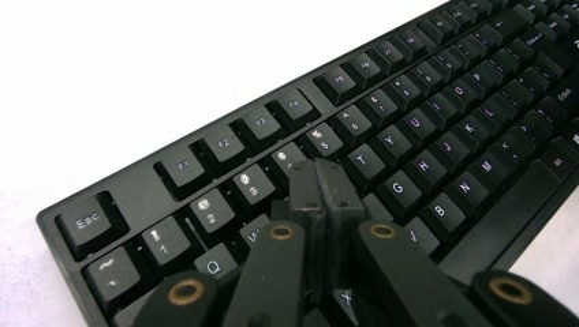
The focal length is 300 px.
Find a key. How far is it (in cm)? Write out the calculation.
Location: (90, 222)
Edge pixels: (79, 203), (103, 246)
Apparent span = √((103 - 79)² + (246 - 203)²) = 49 px
True span ≈ 1.8 cm
Depth = focal length · true span / apparent span = 300 · 1.8 / 49 = 11.0 cm
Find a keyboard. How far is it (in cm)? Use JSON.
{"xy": [437, 109], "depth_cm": 15.2}
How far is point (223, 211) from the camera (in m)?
0.113
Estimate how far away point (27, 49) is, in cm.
15.7
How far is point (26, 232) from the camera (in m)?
0.119
